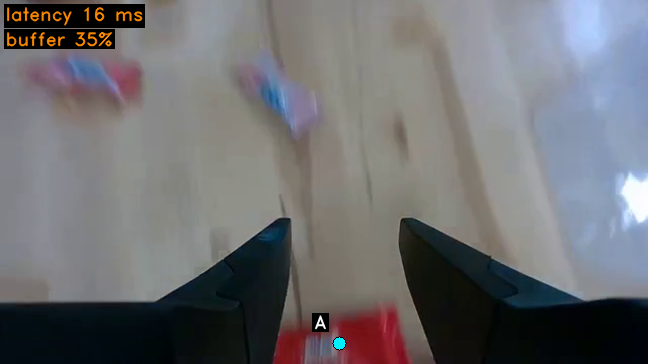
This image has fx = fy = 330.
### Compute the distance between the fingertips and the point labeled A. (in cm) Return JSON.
{"value_cm": 8.7}

